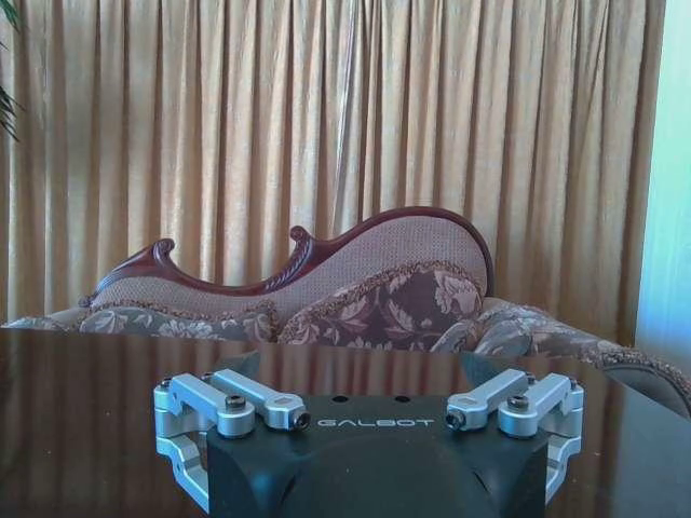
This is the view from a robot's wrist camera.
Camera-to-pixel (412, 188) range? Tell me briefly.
About 231cm from the camera.

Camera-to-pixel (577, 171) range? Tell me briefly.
About 228cm from the camera.

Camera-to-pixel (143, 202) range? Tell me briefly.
About 229cm from the camera.

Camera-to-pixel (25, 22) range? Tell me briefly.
About 221cm from the camera.

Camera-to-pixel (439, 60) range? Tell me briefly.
About 225cm from the camera.

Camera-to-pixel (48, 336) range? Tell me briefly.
About 56cm from the camera.

